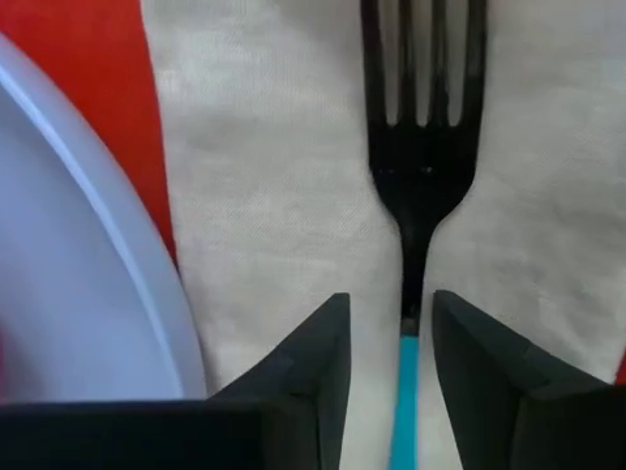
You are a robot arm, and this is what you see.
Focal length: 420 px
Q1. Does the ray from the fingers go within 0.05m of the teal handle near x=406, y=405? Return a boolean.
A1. true

